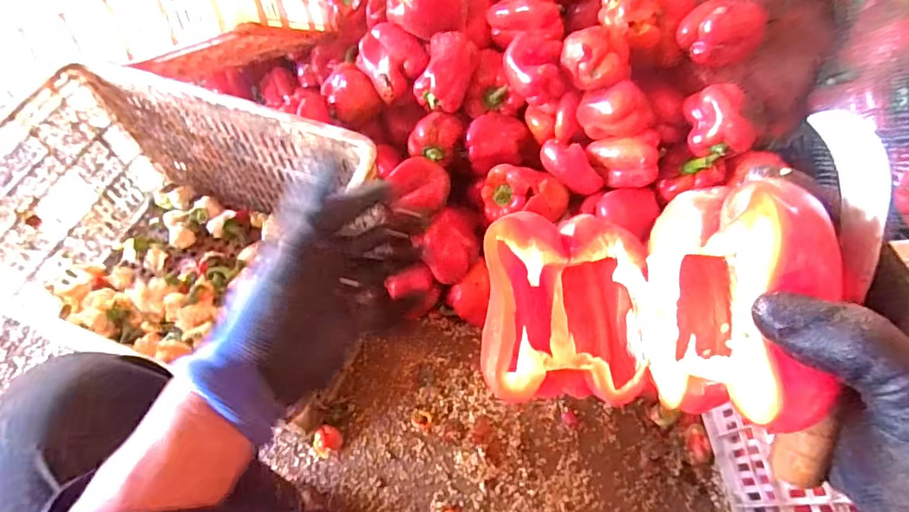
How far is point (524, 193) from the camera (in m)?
0.71
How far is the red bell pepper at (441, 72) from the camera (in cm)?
76.6
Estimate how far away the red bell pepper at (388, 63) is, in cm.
79.1
